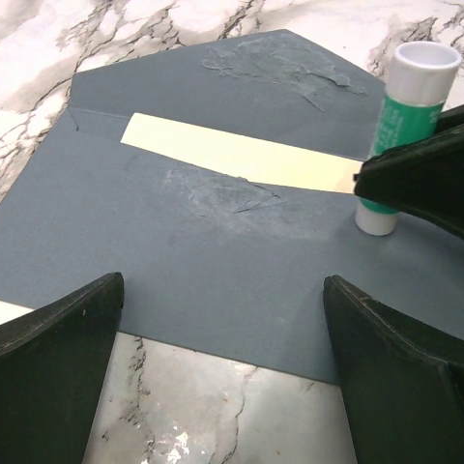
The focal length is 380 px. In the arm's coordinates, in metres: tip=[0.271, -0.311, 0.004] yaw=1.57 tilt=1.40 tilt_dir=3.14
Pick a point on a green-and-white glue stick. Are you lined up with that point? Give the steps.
Green-and-white glue stick: at (424, 67)
Where the gripper would land, going straight down: (221, 288)
Gap right in the image ≈ 0.062 m
Gap up in the image ≈ 0.039 m
Image right, in the arm's axes = (cos(yaw), sin(yaw)) = (cos(1.57), sin(1.57)) = (0.001, 1.000)
Image up, in the arm's axes = (-sin(yaw), cos(yaw)) = (-1.000, 0.001)
Move = gap right × image right + gap up × image up = 0.062 × (0.001, 1.000) + 0.039 × (-1.000, 0.001) = (-0.039, 0.062) m
Target = tip + move = (0.271, -0.311) + (-0.039, 0.062) = (0.232, -0.249) m
Distance to move = √((-0.039)² + 0.062²) = 0.073 m
Lined up (within 0.02 m)? 0.073 ≥ 0.02, so no
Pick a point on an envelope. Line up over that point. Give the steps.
Envelope: at (225, 256)
Where the gripper would land, going straight down: (221, 288)
Gap right in the image ≈ 0.002 m
Gap up in the image ≈ 0.014 m
Image right, in the arm's axes = (cos(yaw), sin(yaw)) = (cos(1.57), sin(1.57)) = (0.001, 1.000)
Image up, in the arm's axes = (-sin(yaw), cos(yaw)) = (-1.000, 0.001)
Move = gap right × image right + gap up × image up = 0.002 × (0.001, 1.000) + 0.014 × (-1.000, 0.001) = (-0.014, 0.002) m
Target = tip + move = (0.271, -0.311) + (-0.014, 0.002) = (0.257, -0.309) m
Distance to move = √((-0.014)² + 0.002²) = 0.014 m
Already lined up (within 0.02 m)? 0.014 < 0.02, so yes
